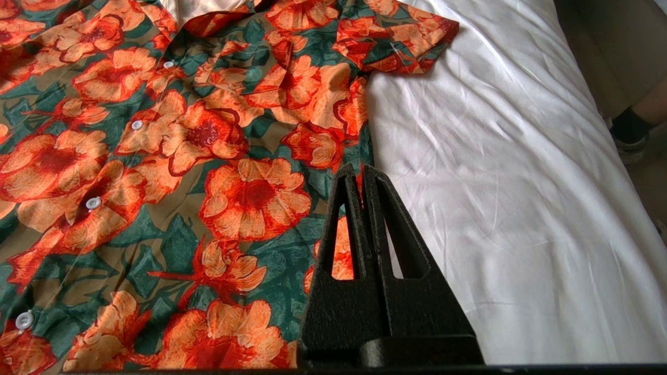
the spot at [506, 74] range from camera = 42 cm
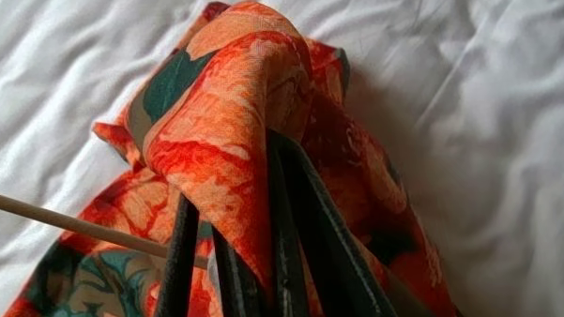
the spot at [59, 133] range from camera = 53 cm
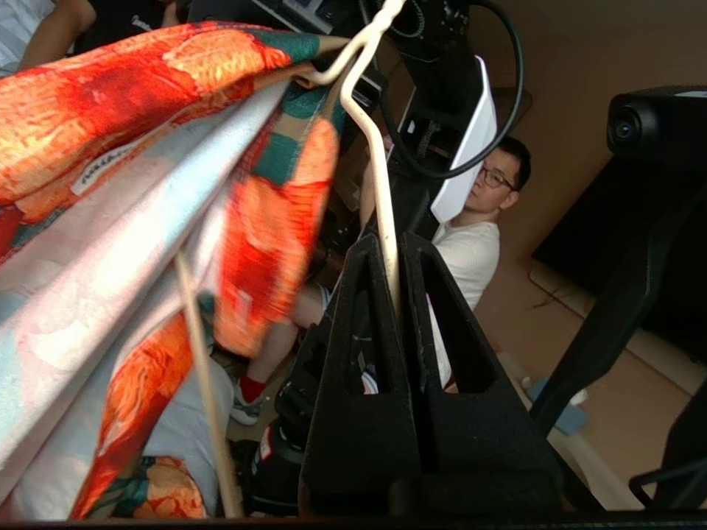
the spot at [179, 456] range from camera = 57 cm
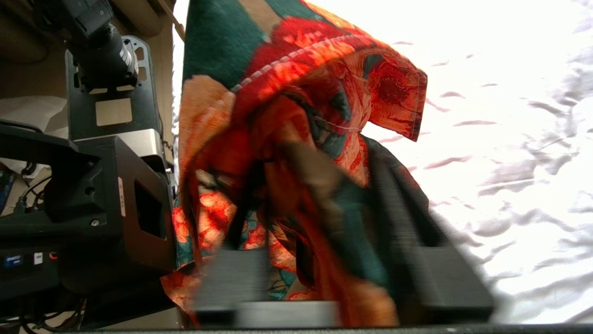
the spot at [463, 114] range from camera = 54 cm
